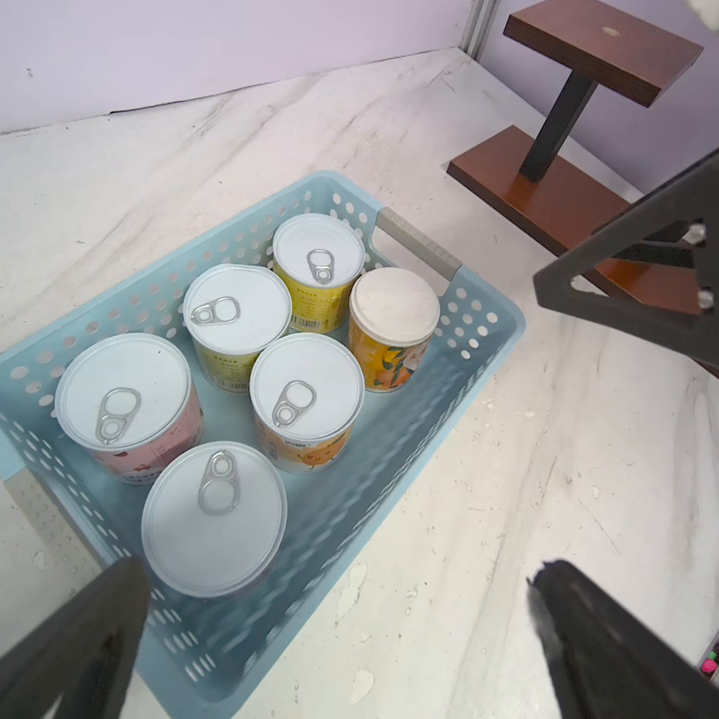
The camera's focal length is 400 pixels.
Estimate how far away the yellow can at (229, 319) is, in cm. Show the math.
Physical size ≈ 6.8 cm
Edges: (187, 292), (267, 344)
Size in pixels = √((267 − 187)² + (344 − 292)²) = 95 px
Depth = focal length × physical size ÷ size in pixels = 400 × 6.8 ÷ 95 = 28.6 cm
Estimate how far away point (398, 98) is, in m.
0.591
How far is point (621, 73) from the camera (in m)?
0.348
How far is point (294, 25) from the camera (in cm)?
52.0
